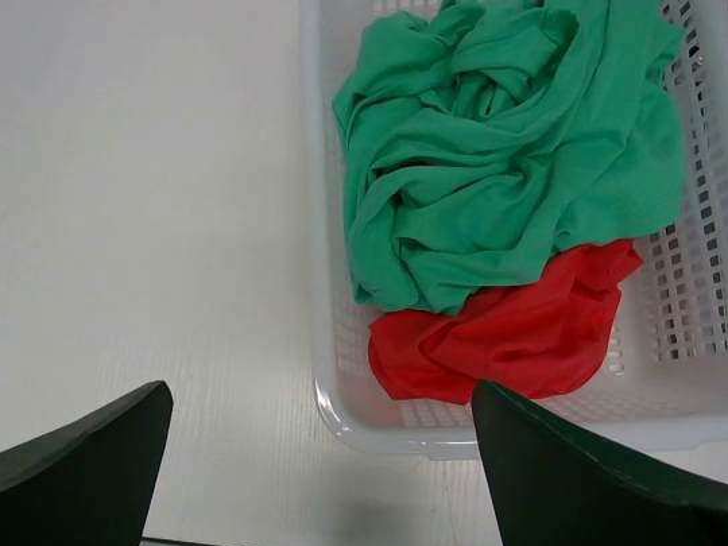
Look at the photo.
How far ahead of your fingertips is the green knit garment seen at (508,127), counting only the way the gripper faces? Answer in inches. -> 7.7 inches
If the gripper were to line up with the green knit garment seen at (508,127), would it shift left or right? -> right
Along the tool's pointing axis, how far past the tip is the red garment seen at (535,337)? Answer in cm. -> 12.9 centimetres
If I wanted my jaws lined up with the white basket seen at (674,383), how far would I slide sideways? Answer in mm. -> right: 225 millimetres
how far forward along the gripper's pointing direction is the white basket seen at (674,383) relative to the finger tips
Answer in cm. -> 10.4 centimetres
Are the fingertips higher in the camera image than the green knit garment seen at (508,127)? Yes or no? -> no
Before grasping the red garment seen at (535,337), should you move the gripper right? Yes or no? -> yes
